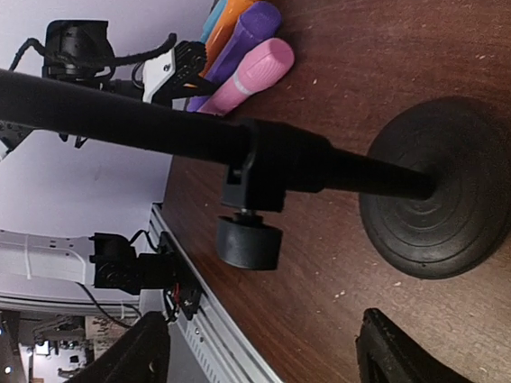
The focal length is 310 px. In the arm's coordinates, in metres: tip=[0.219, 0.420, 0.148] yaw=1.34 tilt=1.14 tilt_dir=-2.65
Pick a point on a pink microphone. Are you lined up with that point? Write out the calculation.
Pink microphone: at (268, 62)
Spot straight below the gripper: (434, 285)
Offset right in the picture: about -0.106 m
Offset up in the picture: about 0.212 m
Picture right, in the arm's axes = (cos(yaw), sin(yaw)) = (cos(1.34), sin(1.34)) = (0.229, 0.973)
Picture up, in the arm's axes = (-sin(yaw), cos(yaw)) = (-0.973, 0.229)
Move = offset right * picture right + offset up * picture up = -0.106 * (0.229, 0.973) + 0.212 * (-0.973, 0.229) = (-0.231, -0.055) m
Target = tip + move = (0.219, 0.420) + (-0.231, -0.055) = (-0.012, 0.365) m
Length of the move = sqrt((-0.231)^2 + (-0.055)^2) = 0.237 m
Lined up (within 0.02 m)? 0.237 >= 0.02, so no
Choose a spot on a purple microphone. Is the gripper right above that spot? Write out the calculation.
Purple microphone: at (260, 22)
Spot straight below the gripper: (434, 285)
Offset right in the picture: about -0.118 m
Offset up in the picture: about 0.280 m
Picture right, in the arm's axes = (cos(yaw), sin(yaw)) = (cos(1.34), sin(1.34)) = (0.229, 0.973)
Picture up, in the arm's axes = (-sin(yaw), cos(yaw)) = (-0.973, 0.229)
Move = offset right * picture right + offset up * picture up = -0.118 * (0.229, 0.973) + 0.280 * (-0.973, 0.229) = (-0.299, -0.051) m
Target = tip + move = (0.219, 0.420) + (-0.299, -0.051) = (-0.080, 0.369) m
Length of the move = sqrt((-0.299)^2 + (-0.051)^2) = 0.303 m
Lined up (within 0.02 m)? 0.303 >= 0.02, so no
